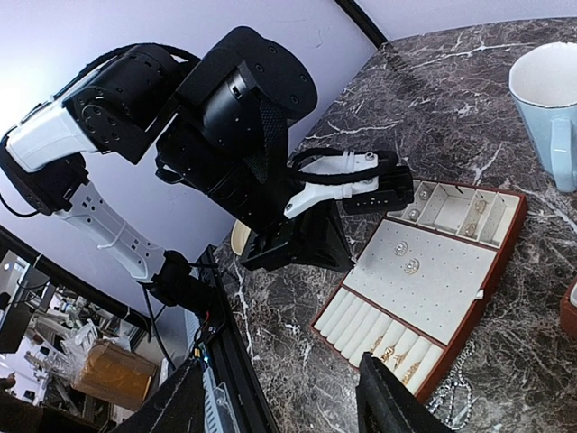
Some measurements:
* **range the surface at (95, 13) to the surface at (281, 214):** 67.2 centimeters
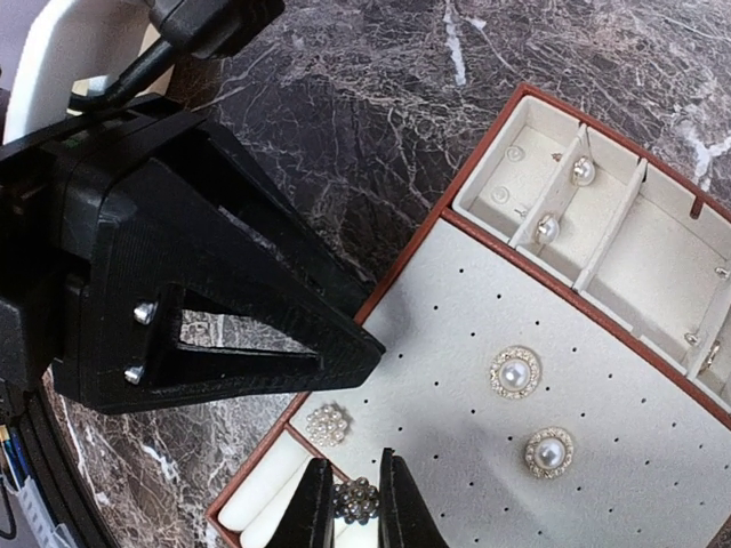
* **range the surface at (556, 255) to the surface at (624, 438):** 6.6 centimeters
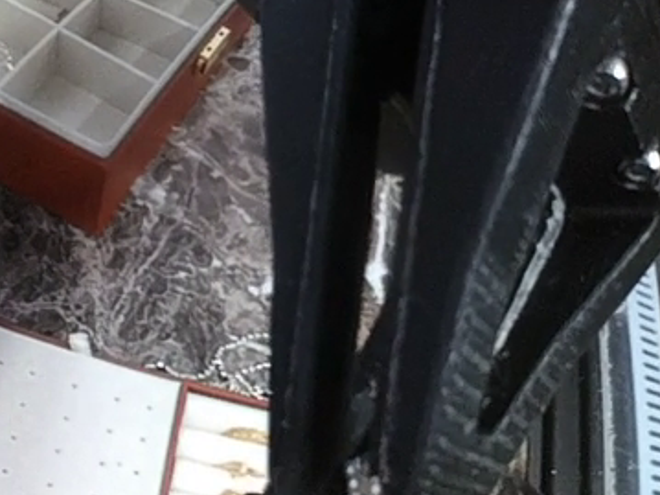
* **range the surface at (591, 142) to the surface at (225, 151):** 31.1 centimeters
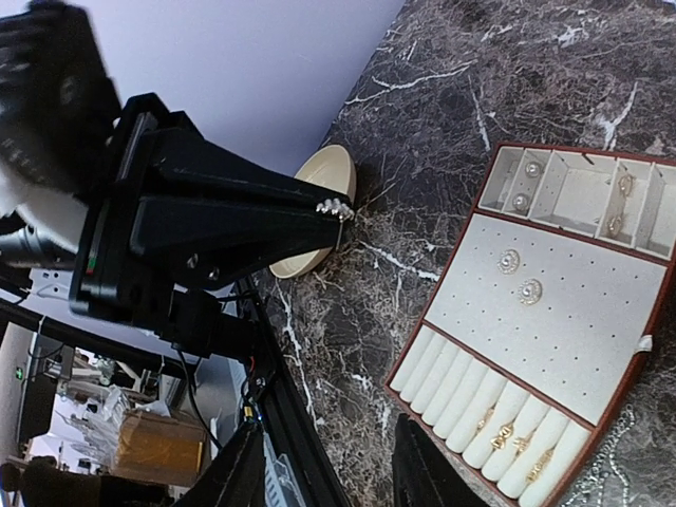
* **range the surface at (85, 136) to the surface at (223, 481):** 9.6 centimeters
